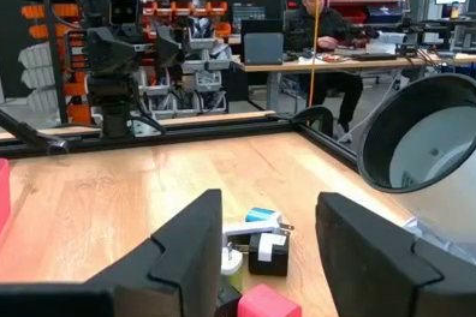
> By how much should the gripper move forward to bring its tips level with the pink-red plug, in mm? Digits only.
124
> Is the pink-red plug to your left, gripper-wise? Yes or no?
no
